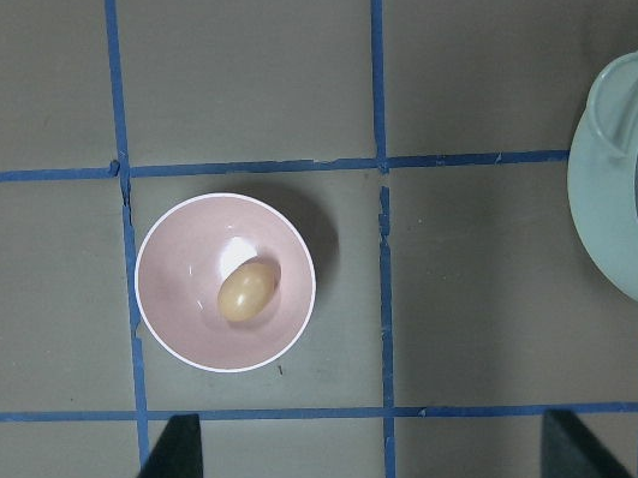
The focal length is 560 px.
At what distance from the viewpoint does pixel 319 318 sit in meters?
0.53

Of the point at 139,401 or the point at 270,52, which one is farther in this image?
the point at 139,401

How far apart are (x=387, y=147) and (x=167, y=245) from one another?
0.695ft

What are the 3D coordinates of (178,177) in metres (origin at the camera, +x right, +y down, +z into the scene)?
(-0.129, -0.057, 0.514)

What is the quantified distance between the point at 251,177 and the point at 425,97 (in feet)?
0.56

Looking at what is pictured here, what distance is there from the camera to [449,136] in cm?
49.5

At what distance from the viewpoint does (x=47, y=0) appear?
1.633 ft

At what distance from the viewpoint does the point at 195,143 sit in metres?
0.51

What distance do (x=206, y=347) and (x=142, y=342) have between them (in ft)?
0.30

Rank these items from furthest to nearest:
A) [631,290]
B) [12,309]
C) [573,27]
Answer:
[12,309] > [573,27] > [631,290]

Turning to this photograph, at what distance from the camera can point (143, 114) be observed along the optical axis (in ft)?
1.66

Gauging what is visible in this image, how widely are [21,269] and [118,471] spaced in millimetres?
219

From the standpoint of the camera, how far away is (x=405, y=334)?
1.712ft

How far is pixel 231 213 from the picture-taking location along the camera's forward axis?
1.580ft

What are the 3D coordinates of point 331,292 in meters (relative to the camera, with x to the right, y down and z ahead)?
(0.011, 0.050, 0.521)

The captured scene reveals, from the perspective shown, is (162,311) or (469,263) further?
(469,263)

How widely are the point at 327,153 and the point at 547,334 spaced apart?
26.3 centimetres

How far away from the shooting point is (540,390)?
0.52 m

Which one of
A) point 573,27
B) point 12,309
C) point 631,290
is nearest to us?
point 631,290

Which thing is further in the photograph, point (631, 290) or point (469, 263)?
point (469, 263)

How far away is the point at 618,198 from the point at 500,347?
18.9cm

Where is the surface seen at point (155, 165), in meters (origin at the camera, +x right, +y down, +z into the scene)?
(-0.150, -0.068, 0.513)

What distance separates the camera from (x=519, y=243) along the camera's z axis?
505 mm
